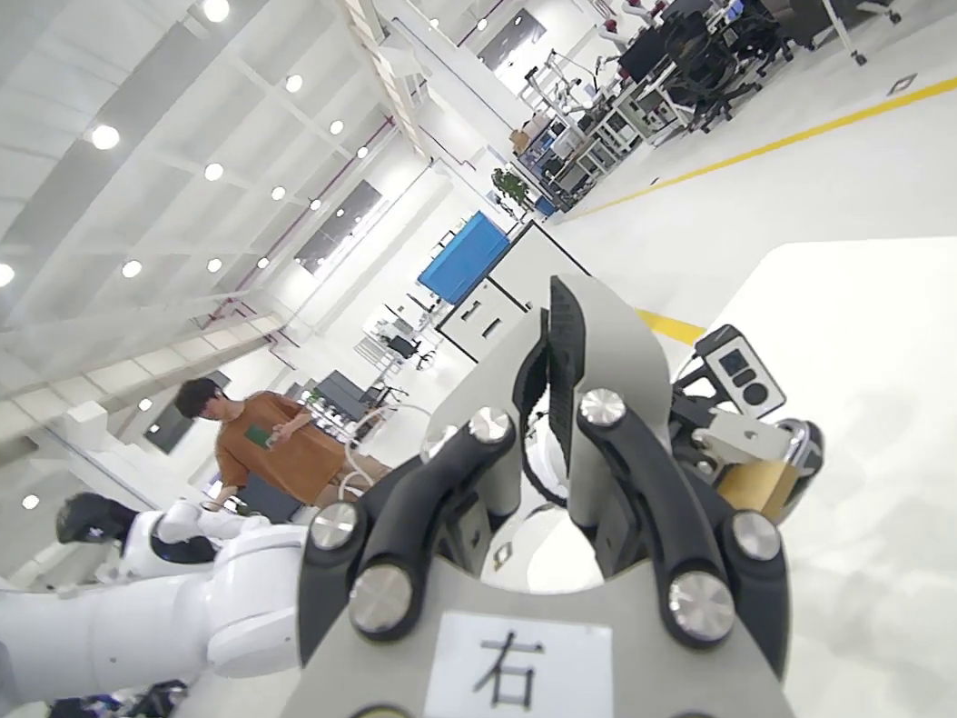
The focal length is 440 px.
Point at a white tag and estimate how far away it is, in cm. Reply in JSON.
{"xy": [500, 672], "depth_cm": 5.6}
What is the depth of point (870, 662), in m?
0.243
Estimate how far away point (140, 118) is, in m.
3.188
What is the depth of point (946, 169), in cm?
145.8
